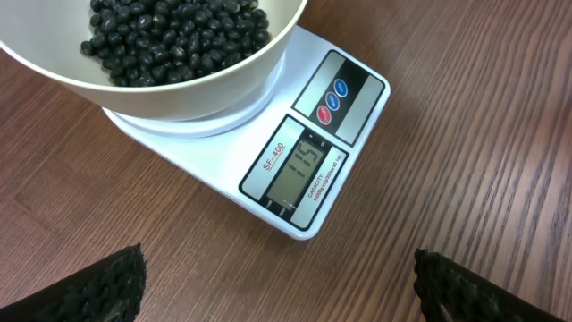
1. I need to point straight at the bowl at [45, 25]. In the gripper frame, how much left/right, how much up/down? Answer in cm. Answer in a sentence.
Aligning the claw with the bowl at [45, 25] in the gripper's own frame takes 14.3 cm left and 7.0 cm up.
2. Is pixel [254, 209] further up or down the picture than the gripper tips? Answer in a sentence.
Pixel [254, 209] is further up in the picture.
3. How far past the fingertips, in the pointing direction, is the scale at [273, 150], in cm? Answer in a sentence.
Along where the gripper points, the separation between its tips and the scale at [273, 150] is 12.0 cm.
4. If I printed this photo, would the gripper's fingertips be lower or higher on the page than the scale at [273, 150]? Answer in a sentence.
The gripper's fingertips are lower in the photo.
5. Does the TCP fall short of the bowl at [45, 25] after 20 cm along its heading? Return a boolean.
False
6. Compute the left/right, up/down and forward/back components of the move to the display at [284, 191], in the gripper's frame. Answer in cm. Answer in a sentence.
In the end effector's own frame, reaching the display at [284, 191] takes a move of 0.1 cm left, 3.5 cm down and 10.2 cm forward.
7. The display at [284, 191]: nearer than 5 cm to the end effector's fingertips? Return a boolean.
False
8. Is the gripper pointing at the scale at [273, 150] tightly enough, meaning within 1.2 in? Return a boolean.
True
